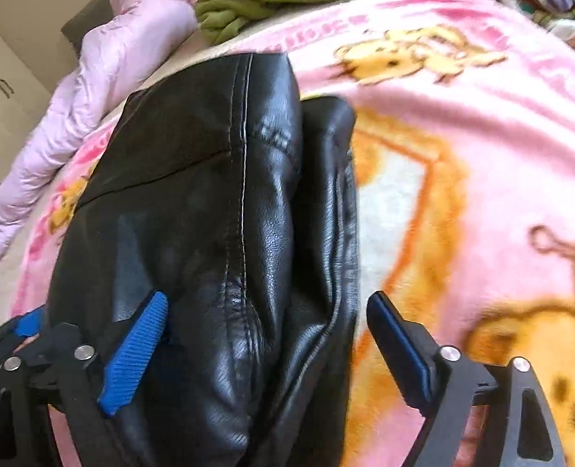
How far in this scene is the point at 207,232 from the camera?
117 millimetres

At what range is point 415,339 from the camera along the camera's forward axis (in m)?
0.079

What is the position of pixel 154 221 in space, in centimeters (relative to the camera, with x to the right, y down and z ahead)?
(-6.7, -0.5, 13.2)

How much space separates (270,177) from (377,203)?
102mm

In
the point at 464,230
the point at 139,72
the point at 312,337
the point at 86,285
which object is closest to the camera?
the point at 312,337

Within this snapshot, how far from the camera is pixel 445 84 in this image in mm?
213

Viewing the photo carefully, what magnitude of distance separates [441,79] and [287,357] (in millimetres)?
279

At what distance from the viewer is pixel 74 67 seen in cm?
163.8

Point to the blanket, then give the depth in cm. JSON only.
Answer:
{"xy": [477, 124], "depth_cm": 18.1}

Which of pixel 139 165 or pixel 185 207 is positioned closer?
pixel 185 207

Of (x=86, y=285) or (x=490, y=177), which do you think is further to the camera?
(x=490, y=177)

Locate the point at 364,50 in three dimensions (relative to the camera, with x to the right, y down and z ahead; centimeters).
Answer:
(10.5, -23.5, 30.4)

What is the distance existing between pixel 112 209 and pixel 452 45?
15.85 inches

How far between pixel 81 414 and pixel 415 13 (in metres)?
0.563

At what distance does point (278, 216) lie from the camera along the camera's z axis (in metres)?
0.115

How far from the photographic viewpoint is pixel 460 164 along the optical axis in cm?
17.5

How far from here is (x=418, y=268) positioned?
0.515 ft

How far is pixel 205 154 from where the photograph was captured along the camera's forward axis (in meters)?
0.134
